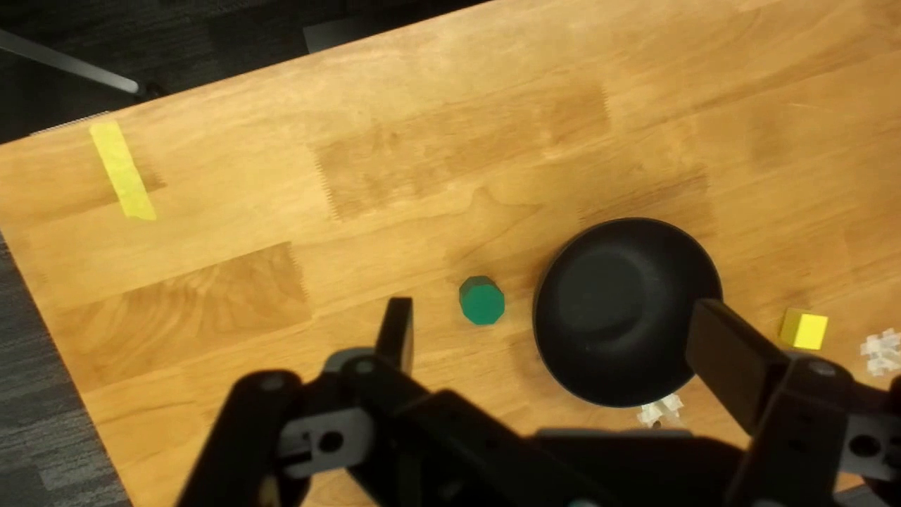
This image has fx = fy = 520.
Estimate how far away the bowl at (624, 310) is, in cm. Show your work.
Actual span ≈ 17.1 cm
Edge pixels: (589, 400), (656, 220)
Span in the image = √((656 − 589)² + (400 − 220)²) = 192 px
Depth = focal length × actual span ÷ span in the image = 520 × 17.1 ÷ 192 = 46.3 cm
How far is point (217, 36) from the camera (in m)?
1.15
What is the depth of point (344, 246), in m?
0.49
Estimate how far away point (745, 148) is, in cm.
50.2
